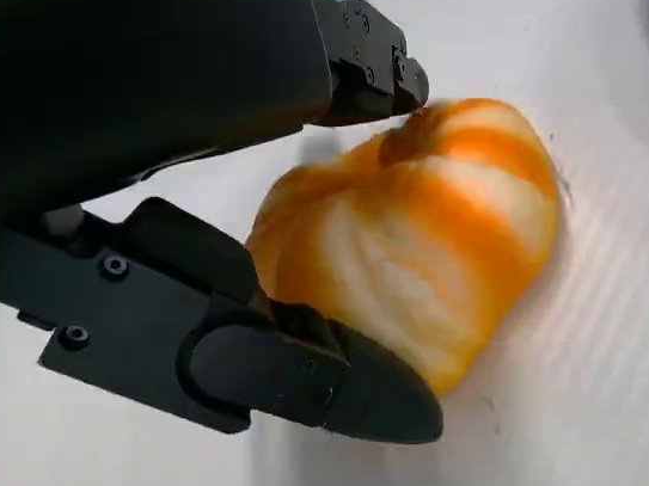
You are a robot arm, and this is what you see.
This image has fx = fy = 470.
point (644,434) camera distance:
11cm
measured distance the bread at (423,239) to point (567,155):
7cm
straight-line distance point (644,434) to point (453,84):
15cm
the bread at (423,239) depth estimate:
11cm
